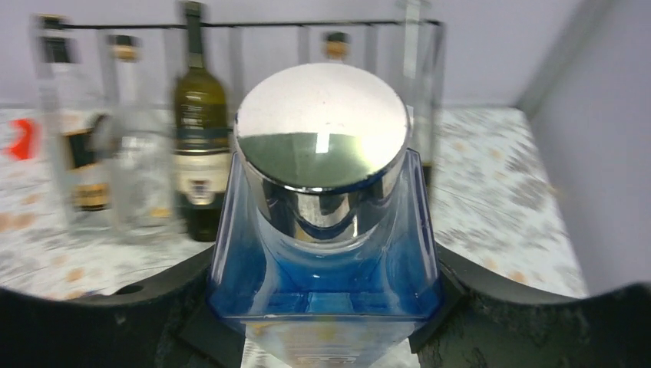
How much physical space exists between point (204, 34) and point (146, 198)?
217 millimetres

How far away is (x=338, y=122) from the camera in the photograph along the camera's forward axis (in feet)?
0.238

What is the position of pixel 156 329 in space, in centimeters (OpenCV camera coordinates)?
(-3.2, 2.6, 6.0)

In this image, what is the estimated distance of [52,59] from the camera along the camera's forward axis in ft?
1.312

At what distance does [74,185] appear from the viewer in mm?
424

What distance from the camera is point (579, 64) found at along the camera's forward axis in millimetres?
483

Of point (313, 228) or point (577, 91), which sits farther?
point (577, 91)

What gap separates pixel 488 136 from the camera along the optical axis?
570 mm

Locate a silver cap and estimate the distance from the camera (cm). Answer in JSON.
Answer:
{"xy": [322, 130], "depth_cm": 7.1}

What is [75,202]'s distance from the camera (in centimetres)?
43.2

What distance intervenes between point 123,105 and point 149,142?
0.053m

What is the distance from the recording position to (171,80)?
0.432m

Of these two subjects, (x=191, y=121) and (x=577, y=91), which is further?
(x=577, y=91)

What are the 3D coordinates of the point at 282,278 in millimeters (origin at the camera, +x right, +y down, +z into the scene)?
(-12, 24, 86)

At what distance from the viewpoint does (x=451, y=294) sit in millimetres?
80

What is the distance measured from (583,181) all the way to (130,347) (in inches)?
23.02

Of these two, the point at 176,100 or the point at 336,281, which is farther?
the point at 176,100

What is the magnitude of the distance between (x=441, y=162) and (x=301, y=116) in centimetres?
51.0
